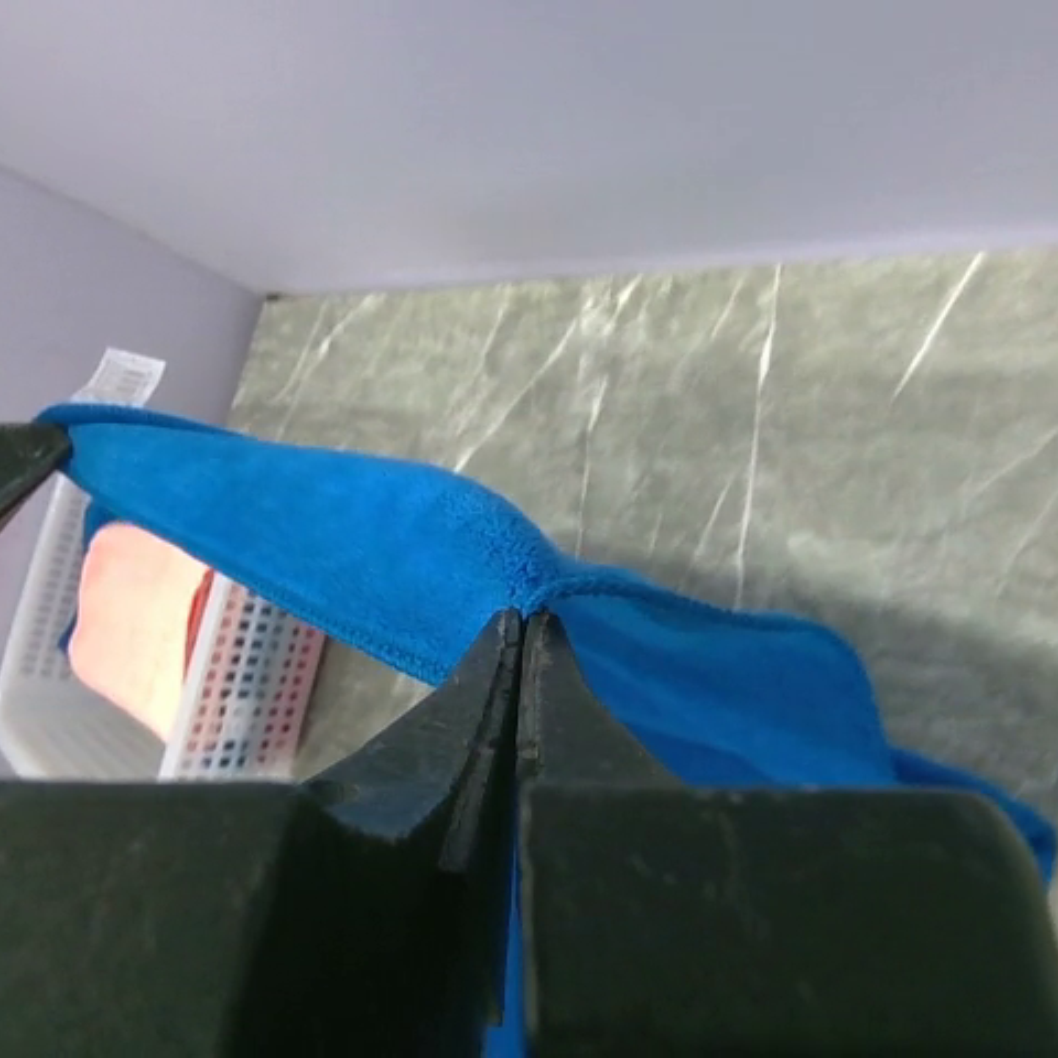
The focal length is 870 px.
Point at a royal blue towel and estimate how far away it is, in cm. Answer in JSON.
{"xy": [391, 552], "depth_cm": 18.0}
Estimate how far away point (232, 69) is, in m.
0.400
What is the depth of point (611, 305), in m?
0.474
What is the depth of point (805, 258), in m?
0.395
